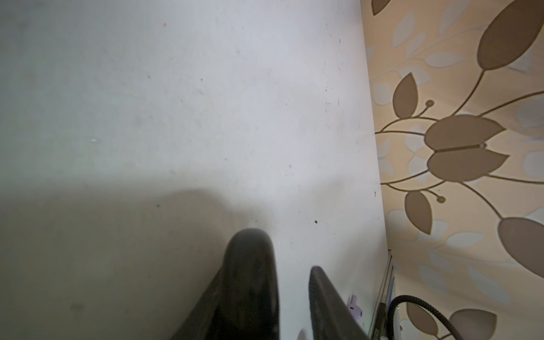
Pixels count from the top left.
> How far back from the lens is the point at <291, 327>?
0.140 m
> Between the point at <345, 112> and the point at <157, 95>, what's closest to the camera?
the point at <157, 95>
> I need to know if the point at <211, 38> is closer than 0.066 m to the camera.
nope
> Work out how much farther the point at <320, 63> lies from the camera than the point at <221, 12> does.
0.121 m
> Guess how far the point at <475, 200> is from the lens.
0.450 m
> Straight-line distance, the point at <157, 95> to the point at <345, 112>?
0.286 m
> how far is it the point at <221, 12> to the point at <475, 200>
0.635 m
